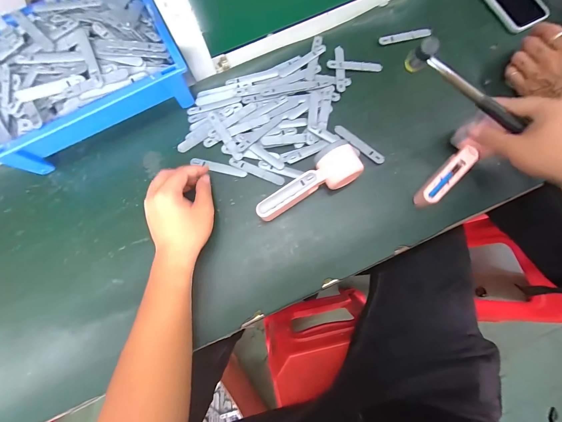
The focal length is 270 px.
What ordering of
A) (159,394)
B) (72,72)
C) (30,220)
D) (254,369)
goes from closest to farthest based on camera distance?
1. (159,394)
2. (72,72)
3. (30,220)
4. (254,369)

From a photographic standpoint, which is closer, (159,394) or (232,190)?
(159,394)

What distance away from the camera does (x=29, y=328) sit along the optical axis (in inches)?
15.52

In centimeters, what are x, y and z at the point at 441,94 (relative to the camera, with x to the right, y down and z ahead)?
(26.7, -19.3, 44.2)

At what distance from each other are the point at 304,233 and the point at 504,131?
0.30m

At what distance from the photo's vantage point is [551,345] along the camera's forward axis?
3.193ft

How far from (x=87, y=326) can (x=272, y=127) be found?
0.41 metres

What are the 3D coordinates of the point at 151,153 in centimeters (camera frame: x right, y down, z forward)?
(-21.8, -9.7, 44.7)

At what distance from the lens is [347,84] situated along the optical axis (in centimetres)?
45.7

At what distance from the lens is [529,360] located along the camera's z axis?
3.427ft

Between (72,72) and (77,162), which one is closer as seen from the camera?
(72,72)

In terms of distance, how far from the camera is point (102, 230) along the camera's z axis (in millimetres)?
420

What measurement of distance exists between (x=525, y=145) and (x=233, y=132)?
0.41 metres

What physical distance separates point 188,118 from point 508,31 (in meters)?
0.58

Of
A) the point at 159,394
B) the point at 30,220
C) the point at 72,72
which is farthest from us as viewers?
the point at 30,220

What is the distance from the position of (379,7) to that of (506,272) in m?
1.12

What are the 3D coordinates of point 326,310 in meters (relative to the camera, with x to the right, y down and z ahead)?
(0.148, 0.325, 0.872)

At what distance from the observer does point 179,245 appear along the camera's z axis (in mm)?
339

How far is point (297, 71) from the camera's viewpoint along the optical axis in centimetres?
46.4

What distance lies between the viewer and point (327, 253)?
399 mm

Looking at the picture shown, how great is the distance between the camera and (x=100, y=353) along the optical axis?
384 mm

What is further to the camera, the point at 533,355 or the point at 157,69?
the point at 533,355

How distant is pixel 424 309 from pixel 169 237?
1.387ft
